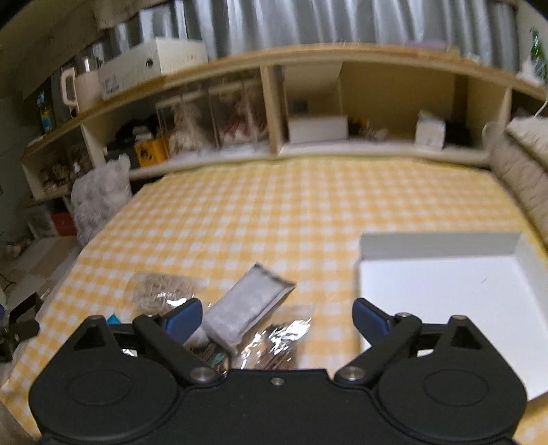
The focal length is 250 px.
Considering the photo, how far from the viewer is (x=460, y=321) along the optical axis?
0.245ft

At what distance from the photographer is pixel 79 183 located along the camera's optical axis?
0.71m

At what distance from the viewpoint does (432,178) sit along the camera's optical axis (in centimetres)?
52.5

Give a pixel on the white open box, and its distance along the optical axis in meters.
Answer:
(449,298), 0.291 meters

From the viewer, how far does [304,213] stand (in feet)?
1.59

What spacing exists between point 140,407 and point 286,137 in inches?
30.83

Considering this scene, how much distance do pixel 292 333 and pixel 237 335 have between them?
6.6 centimetres

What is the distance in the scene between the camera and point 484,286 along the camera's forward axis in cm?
28.8

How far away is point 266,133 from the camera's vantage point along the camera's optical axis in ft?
2.30

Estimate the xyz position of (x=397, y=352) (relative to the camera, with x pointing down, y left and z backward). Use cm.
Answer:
(3.4, -3.5, -6.5)

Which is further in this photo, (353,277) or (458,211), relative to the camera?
(458,211)

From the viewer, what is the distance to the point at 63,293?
0.36m

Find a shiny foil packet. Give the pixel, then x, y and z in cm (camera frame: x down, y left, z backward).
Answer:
(281,342), at (12.0, -0.2, -27.6)

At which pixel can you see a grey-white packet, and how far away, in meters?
(248, 308), 0.312 meters

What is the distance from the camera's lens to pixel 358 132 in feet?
2.38

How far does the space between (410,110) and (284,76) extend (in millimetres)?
453

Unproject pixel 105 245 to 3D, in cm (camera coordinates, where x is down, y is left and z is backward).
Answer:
(1.7, 37.6, -45.8)

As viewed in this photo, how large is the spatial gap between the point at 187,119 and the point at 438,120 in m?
0.77

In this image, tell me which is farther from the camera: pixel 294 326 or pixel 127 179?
pixel 127 179

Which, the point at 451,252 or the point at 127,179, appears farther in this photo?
the point at 127,179
